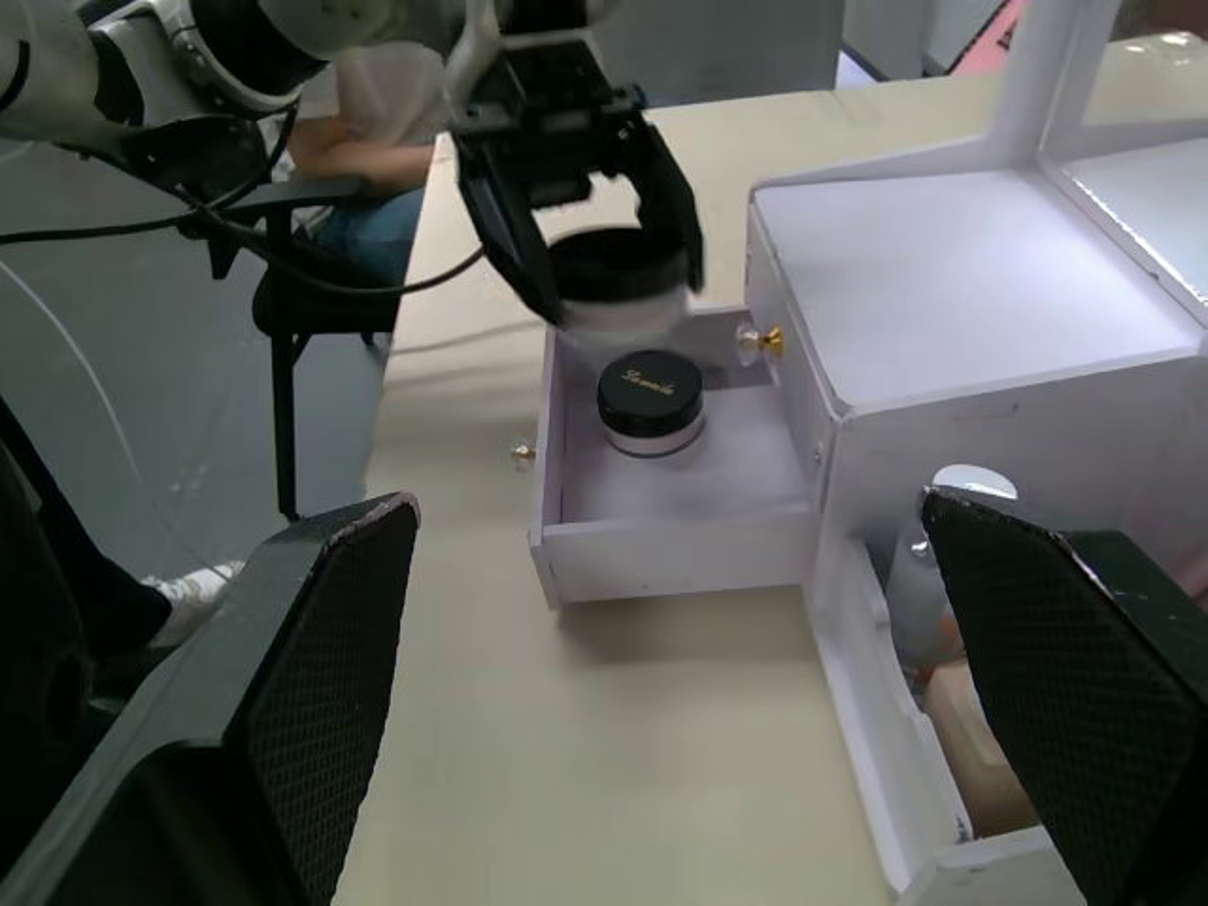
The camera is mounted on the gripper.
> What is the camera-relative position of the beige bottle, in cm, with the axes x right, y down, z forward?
[10.8, 9.9, 20.3]
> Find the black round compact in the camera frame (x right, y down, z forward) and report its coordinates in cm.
[2.3, -2.6, 36.0]
